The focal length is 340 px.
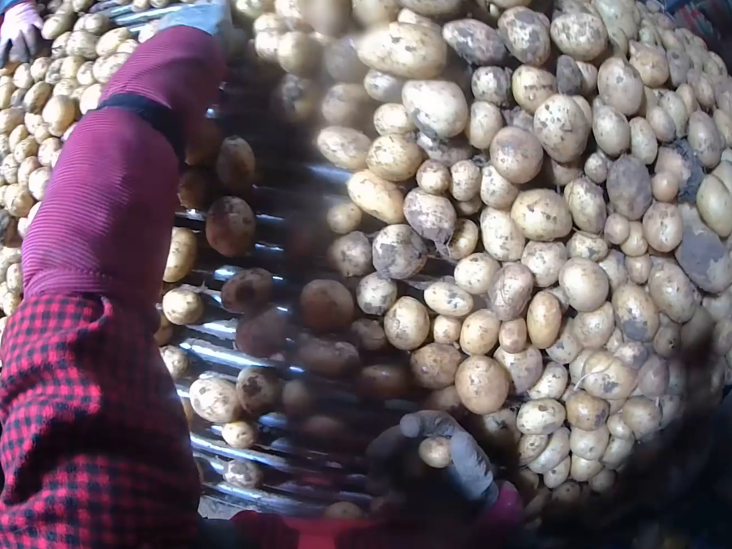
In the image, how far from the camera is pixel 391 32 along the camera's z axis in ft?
0.734

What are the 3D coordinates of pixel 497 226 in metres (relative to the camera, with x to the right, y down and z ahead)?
(0.127, -0.045, 0.306)

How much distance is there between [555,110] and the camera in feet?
0.718

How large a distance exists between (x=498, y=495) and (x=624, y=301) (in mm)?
225

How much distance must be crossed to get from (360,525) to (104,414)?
0.216m

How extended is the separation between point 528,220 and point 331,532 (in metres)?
0.298

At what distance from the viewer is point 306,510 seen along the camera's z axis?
0.350m

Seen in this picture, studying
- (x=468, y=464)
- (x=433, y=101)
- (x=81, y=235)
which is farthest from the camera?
(x=433, y=101)

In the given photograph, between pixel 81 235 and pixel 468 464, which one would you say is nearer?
pixel 81 235

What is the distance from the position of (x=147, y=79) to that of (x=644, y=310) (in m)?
0.461

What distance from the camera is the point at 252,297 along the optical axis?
0.298m

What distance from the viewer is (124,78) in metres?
0.174

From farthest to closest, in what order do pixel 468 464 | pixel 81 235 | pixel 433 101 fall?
pixel 433 101 > pixel 468 464 > pixel 81 235

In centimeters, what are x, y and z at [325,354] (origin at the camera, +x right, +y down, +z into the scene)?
(-3.6, 7.2, 29.9)

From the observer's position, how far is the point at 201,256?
0.336m

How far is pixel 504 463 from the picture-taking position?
0.314 meters

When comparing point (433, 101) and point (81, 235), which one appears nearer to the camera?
point (81, 235)

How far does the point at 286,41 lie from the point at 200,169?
0.516ft

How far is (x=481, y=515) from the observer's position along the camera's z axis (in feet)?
0.857

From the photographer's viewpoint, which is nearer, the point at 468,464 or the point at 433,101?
the point at 468,464

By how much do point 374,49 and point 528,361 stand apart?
0.319 metres

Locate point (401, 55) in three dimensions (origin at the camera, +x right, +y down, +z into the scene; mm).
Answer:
(33, -173, 228)

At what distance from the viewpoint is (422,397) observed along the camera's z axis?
12.72 inches
